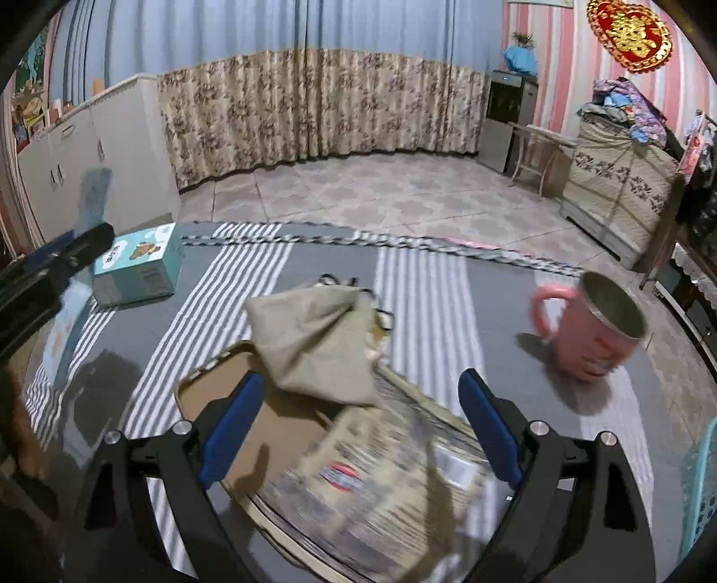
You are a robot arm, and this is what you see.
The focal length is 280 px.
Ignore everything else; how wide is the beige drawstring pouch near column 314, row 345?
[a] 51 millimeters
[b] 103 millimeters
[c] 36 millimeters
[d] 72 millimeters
d
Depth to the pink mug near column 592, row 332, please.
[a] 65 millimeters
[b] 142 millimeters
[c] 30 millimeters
b
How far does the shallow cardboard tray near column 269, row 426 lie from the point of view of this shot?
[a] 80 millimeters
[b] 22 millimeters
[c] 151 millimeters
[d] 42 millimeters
c
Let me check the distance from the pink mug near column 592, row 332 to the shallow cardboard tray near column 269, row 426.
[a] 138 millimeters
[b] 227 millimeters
b
